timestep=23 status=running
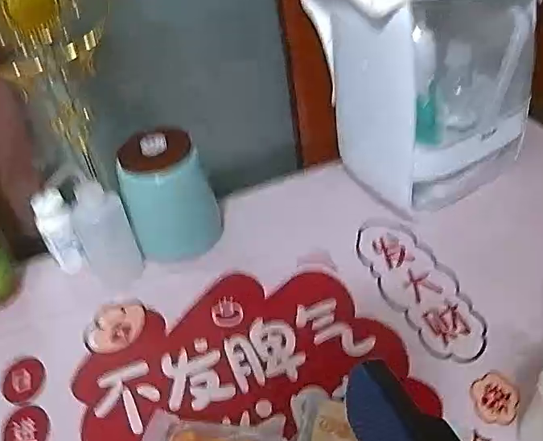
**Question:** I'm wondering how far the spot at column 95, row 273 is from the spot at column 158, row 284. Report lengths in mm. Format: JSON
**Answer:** {"result_mm": 82}

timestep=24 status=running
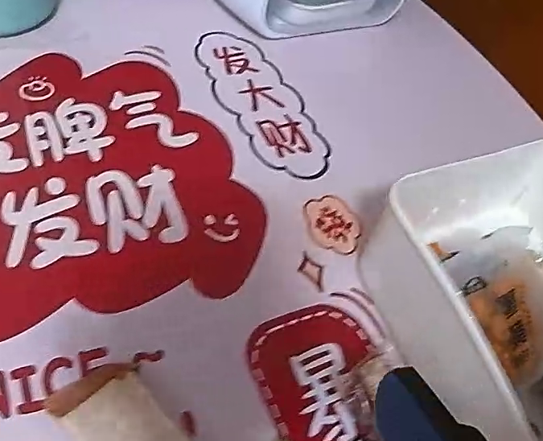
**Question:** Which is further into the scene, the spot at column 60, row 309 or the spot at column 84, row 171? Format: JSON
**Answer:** {"result": "spot at column 84, row 171"}

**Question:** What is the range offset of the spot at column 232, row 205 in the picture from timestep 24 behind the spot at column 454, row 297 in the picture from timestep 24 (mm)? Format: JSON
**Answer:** {"result_mm": 111}

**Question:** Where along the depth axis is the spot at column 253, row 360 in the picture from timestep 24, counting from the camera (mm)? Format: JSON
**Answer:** {"result_mm": 325}

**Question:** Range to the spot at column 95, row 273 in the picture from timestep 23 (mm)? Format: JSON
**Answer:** {"result_mm": 586}

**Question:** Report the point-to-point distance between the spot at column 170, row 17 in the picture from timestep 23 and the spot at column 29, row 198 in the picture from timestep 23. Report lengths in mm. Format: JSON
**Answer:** {"result_mm": 313}

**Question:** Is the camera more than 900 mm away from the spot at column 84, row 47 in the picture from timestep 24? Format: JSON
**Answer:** {"result": false}

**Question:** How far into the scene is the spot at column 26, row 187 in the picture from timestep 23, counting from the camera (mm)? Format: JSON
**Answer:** {"result_mm": 615}

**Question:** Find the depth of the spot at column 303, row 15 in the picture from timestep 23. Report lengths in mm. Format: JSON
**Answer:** {"result_mm": 613}

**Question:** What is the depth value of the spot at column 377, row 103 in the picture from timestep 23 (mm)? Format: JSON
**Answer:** {"result_mm": 546}

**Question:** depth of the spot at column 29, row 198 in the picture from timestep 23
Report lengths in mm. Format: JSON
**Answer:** {"result_mm": 624}

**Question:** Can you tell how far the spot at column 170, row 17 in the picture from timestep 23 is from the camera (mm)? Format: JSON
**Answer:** {"result_mm": 568}

